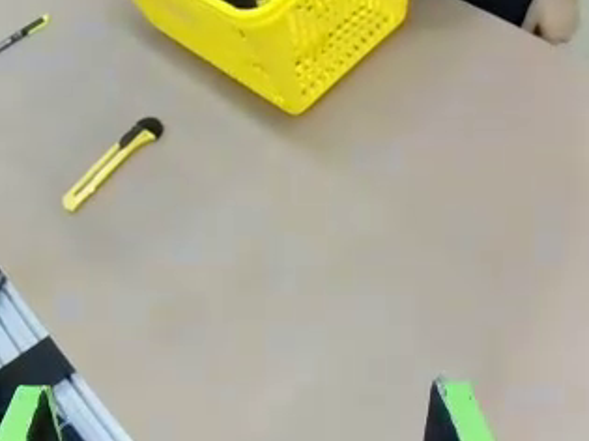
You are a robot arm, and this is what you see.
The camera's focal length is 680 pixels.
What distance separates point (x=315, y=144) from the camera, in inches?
About 27.7 inches

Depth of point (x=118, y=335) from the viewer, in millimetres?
About 640 millimetres

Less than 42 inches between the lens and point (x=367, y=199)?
Yes

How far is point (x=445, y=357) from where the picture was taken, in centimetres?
About 56.3 centimetres

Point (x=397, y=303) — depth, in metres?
About 0.598 metres

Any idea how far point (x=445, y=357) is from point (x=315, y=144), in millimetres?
About 263 millimetres

